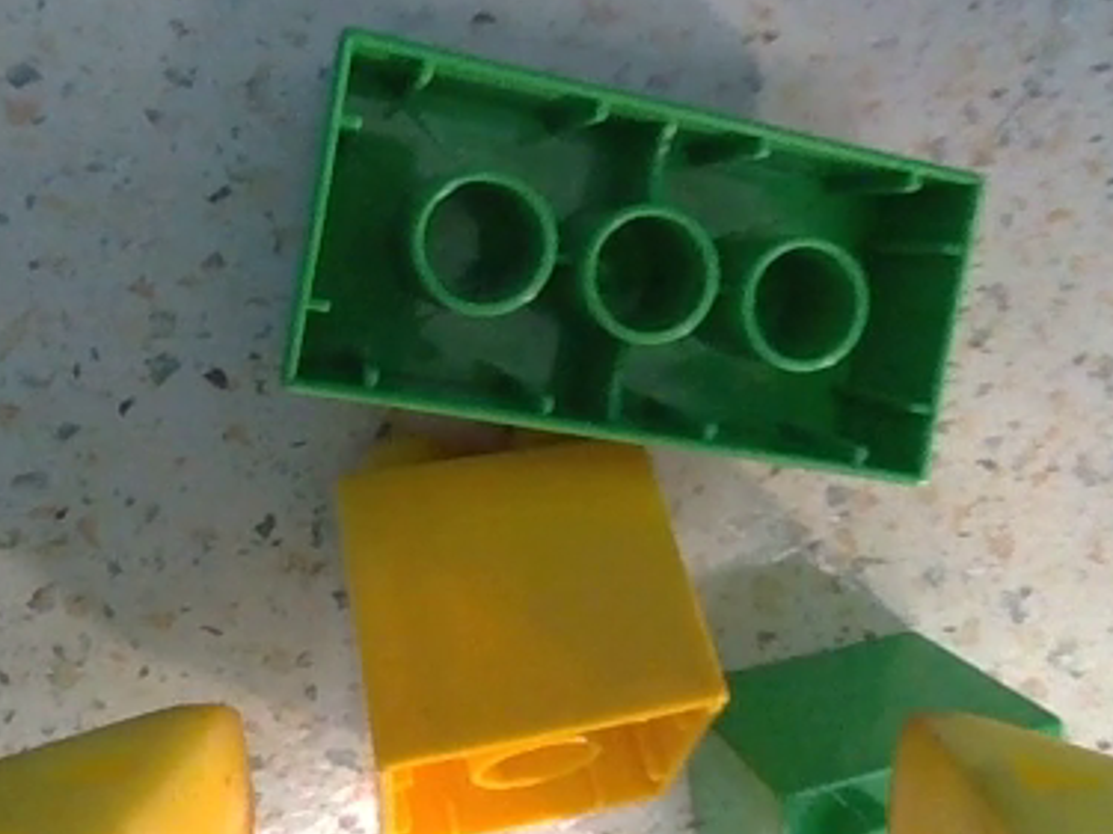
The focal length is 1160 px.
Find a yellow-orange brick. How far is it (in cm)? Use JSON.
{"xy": [514, 636], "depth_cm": 10.6}
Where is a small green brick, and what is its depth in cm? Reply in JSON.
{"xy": [835, 808], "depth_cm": 11.1}
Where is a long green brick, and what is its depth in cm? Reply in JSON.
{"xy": [630, 295], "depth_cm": 11.8}
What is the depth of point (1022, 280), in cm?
14.2
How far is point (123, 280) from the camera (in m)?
0.117
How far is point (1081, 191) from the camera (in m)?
0.142
